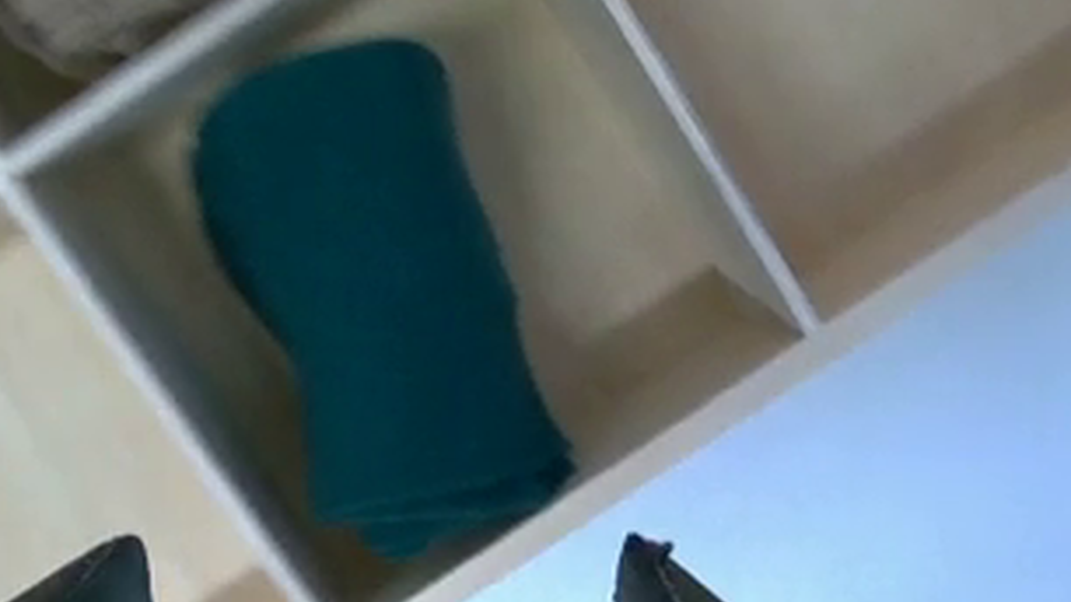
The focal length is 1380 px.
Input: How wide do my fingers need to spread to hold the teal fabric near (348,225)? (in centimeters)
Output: ~4 cm
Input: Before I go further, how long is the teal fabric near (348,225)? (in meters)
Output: ~0.09 m
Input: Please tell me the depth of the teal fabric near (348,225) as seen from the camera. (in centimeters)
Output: ~25 cm
